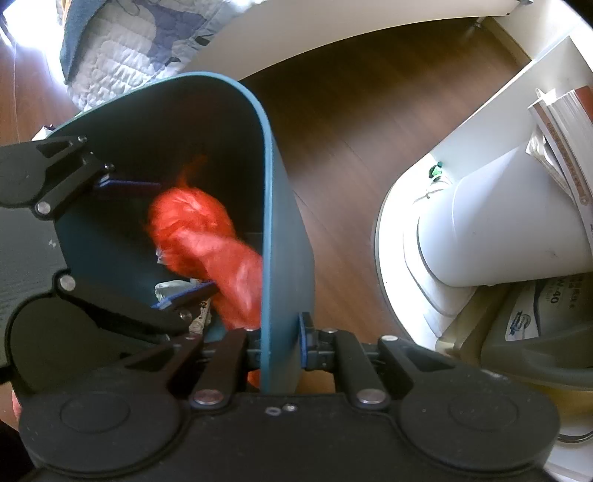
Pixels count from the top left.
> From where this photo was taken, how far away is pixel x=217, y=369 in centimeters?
7.1 centimeters
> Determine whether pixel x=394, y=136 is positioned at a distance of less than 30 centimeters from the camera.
No
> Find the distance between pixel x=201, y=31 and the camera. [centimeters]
14.2 centimeters
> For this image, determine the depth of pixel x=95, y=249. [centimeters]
19.1 centimeters
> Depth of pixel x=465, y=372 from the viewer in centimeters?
6.2 centimeters
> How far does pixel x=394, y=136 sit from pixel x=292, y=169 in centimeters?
19.0 centimeters
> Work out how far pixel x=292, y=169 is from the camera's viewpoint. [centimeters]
36.7 centimeters
